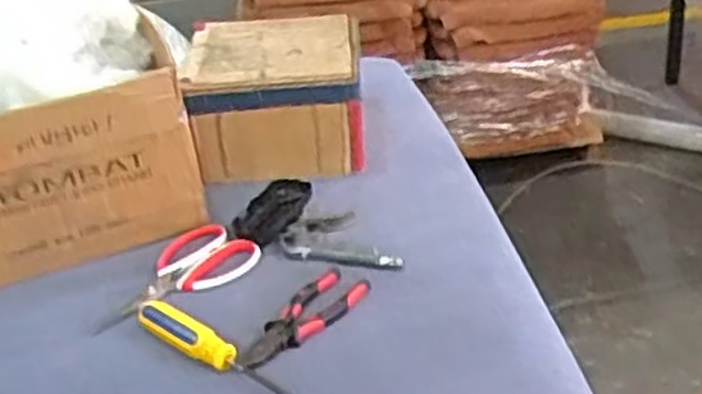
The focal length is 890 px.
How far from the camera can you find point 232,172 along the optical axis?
3.609ft

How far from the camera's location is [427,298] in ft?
2.846

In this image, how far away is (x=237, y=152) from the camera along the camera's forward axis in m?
1.086

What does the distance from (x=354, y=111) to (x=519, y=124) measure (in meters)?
1.449

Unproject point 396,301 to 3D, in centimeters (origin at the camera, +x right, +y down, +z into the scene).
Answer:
(4.4, 10.1, 86.0)

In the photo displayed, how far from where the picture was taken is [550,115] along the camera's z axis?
2460 millimetres

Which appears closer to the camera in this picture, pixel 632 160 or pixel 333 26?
pixel 333 26

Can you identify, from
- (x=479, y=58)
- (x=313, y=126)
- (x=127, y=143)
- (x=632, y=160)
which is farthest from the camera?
(x=632, y=160)

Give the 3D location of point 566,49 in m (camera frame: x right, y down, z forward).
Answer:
(0.572, -0.392, 2.356)

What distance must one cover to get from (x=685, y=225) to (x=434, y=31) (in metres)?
0.842

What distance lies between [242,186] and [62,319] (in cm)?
30.2

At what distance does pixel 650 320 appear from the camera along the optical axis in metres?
1.915

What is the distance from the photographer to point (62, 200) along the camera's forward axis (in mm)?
921

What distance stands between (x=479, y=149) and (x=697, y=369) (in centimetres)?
89.2

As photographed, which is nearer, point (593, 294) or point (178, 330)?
point (178, 330)

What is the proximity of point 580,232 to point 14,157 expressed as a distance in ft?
5.803

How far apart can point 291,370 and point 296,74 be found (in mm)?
400

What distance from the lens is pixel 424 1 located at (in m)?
2.179

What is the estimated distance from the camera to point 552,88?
2.379 m

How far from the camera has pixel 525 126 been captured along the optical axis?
8.000 feet

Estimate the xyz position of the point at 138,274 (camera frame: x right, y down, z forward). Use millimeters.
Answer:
(-218, 80, 917)

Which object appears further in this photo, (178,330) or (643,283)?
(643,283)

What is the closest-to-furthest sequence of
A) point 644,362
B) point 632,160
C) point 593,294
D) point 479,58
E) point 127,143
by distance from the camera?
1. point 127,143
2. point 644,362
3. point 593,294
4. point 479,58
5. point 632,160
